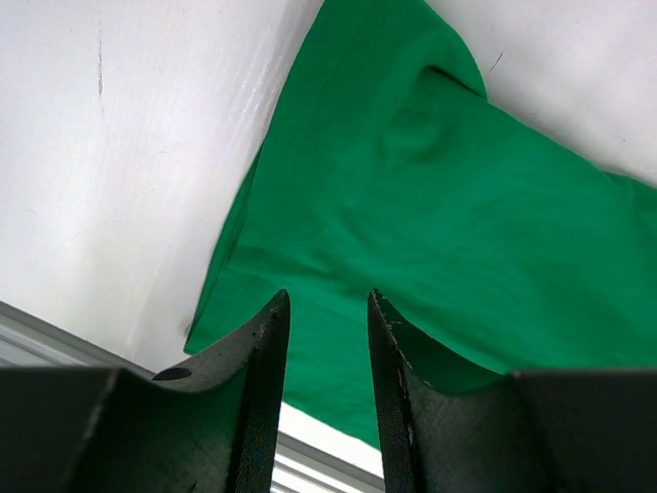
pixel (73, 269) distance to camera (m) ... 0.305
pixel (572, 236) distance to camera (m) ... 0.228
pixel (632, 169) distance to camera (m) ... 0.213
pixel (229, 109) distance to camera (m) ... 0.230
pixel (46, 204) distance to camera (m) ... 0.280
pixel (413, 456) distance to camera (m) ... 0.071
